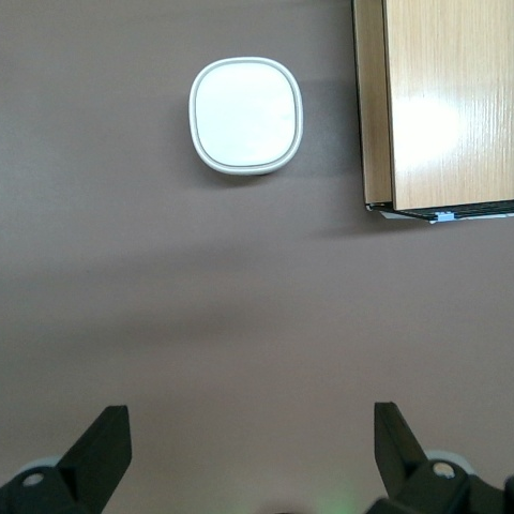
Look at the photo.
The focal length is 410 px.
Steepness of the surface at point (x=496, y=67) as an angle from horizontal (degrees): 0
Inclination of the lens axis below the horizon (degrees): 81
